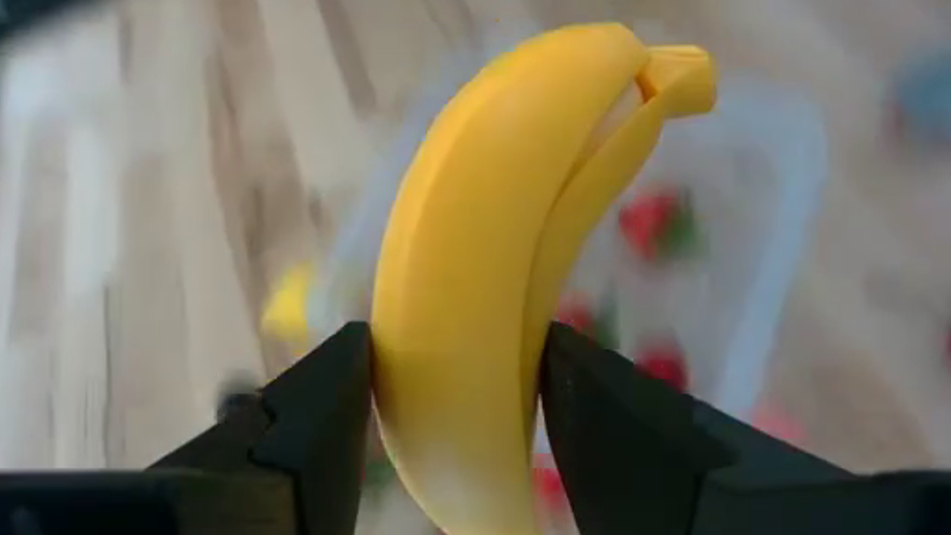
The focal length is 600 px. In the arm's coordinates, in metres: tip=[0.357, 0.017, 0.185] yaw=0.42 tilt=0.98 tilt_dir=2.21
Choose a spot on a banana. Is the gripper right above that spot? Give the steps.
Banana: at (508, 257)
Going straight down, the gripper lands at: (456, 347)
Error right in the picture ≈ 0.014 m
Error up in the picture ≈ 0.001 m
Picture right, in the arm's axes = (cos(yaw), sin(yaw)) = (cos(0.42), sin(0.42)) = (0.913, 0.408)
Picture up, in the arm's axes = (-sin(yaw), cos(yaw)) = (-0.408, 0.913)
Move = error right × picture right + error up × picture up = 0.014 × (0.913, 0.408) + 0.001 × (-0.408, 0.913) = (0.012, 0.007) m
Goal = tip + move = (0.357, 0.017) + (0.012, 0.007) = (0.369, 0.024) m
Length of the move = √(0.012² + 0.007²) = 0.014 m
Lined up (within 0.02 m)? 0.014 < 0.02, so yes
